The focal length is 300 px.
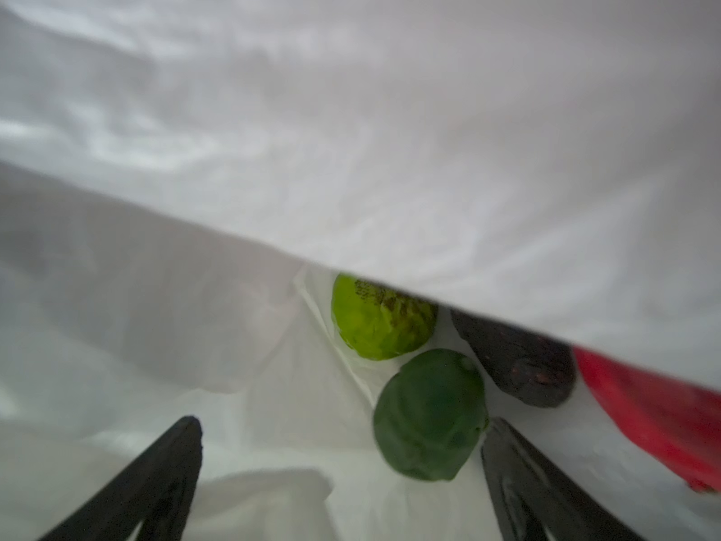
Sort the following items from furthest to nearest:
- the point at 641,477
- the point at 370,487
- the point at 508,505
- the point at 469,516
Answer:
the point at 370,487 → the point at 469,516 → the point at 641,477 → the point at 508,505

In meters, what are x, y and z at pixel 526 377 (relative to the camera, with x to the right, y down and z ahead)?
(0.083, 0.050, 0.158)

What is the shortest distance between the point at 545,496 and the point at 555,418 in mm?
138

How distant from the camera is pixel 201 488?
296 millimetres

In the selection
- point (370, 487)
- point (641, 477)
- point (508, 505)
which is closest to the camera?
point (508, 505)

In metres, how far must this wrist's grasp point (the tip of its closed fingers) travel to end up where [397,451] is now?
0.10

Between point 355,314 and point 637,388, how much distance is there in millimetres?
135

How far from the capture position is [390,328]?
0.637 ft

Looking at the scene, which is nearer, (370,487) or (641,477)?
(641,477)

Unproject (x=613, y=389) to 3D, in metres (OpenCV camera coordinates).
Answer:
(0.100, 0.044, 0.127)

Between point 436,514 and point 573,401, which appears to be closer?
point 573,401

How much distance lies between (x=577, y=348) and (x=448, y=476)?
0.09 metres

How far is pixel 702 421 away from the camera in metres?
0.11

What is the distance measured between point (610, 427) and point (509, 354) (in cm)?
6.6

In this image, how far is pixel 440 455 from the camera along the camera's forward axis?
6.67 inches

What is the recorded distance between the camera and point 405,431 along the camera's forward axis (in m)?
0.18

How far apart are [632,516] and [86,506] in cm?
22.5

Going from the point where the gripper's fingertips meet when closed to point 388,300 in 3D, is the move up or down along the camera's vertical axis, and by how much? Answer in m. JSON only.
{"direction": "up", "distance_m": 0.031}

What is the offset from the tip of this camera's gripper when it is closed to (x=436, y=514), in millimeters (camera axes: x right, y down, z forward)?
(58, 107, 118)

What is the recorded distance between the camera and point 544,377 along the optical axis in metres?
0.15

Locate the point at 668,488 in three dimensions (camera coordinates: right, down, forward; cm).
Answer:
(14.5, 9.6, 15.4)

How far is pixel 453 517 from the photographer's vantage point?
0.678 feet

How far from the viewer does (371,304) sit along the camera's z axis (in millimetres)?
197

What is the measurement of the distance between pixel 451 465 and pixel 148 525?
0.15m

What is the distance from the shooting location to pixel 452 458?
169mm
